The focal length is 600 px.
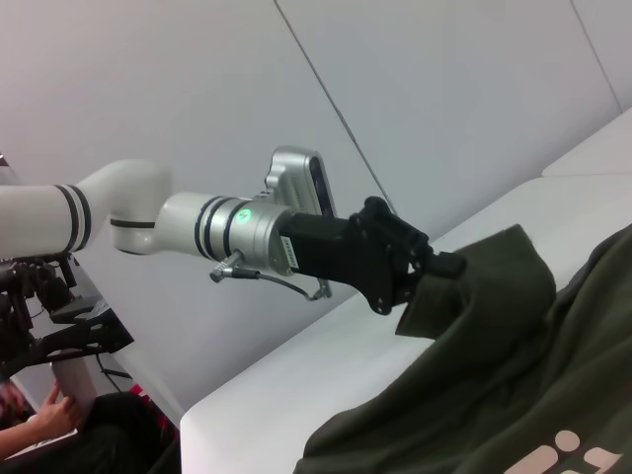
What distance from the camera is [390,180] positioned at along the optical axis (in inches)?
33.44

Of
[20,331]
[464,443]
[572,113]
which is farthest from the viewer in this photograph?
[20,331]

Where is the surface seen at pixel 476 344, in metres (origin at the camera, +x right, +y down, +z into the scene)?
(0.112, 0.076, 0.435)

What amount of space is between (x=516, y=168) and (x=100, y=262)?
601mm

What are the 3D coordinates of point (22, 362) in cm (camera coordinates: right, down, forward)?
(-75.1, 31.1, 151.5)

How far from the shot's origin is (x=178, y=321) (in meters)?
0.80

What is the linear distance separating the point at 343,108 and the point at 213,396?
1.374ft

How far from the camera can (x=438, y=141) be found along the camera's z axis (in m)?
0.86

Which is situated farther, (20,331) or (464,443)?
(20,331)

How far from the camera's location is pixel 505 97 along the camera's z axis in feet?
2.88

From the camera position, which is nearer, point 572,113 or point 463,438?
point 463,438

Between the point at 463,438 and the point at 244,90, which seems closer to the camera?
the point at 463,438

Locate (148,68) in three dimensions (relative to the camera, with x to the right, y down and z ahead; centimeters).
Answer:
(-21.7, -21.4, 75.5)

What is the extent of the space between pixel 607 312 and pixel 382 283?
0.541 feet

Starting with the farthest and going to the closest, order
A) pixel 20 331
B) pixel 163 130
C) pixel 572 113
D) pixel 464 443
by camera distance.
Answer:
pixel 20 331, pixel 572 113, pixel 163 130, pixel 464 443

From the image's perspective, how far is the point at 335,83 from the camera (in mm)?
815

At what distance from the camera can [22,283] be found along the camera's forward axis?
164.6cm

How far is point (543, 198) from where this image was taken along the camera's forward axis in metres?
0.75

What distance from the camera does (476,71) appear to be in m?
0.86

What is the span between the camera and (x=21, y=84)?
2.368 ft

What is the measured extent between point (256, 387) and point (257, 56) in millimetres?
422

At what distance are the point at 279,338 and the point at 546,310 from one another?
446mm

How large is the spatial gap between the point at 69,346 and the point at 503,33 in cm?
135.3
